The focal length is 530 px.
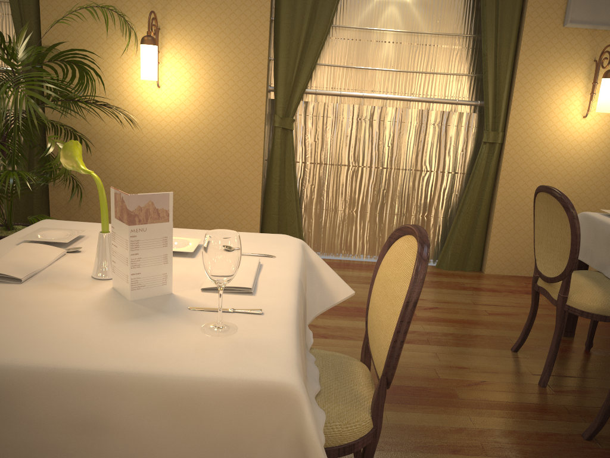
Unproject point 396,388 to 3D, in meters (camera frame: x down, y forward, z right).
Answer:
(0.74, 2.46, 0.43)

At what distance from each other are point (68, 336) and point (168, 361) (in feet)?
0.82

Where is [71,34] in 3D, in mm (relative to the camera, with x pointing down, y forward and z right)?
(-1411, 3834, -1692)

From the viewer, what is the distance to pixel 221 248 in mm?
1128

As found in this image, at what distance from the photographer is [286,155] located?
4084mm

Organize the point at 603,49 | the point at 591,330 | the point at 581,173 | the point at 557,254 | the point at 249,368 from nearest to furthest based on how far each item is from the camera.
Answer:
the point at 249,368
the point at 557,254
the point at 591,330
the point at 603,49
the point at 581,173

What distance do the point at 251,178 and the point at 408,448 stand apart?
8.31 ft

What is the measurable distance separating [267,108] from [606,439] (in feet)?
10.1

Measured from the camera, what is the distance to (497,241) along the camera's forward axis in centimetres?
422

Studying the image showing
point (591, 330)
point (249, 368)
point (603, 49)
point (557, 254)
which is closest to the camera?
point (249, 368)

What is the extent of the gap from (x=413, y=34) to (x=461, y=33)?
37 centimetres

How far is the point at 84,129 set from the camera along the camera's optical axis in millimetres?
3997

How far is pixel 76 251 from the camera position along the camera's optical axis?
1694mm

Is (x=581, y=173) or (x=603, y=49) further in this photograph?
(x=581, y=173)

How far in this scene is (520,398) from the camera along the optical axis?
246 centimetres

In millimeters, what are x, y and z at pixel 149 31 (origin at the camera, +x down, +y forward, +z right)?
(-1331, 3571, -1049)

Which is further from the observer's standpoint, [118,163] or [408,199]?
[408,199]

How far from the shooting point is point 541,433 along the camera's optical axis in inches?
86.5

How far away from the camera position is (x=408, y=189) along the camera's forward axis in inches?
169

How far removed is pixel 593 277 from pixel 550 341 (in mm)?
576

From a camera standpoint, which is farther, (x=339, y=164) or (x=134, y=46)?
(x=339, y=164)

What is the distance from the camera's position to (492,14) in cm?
384

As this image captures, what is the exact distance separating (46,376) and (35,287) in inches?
17.7
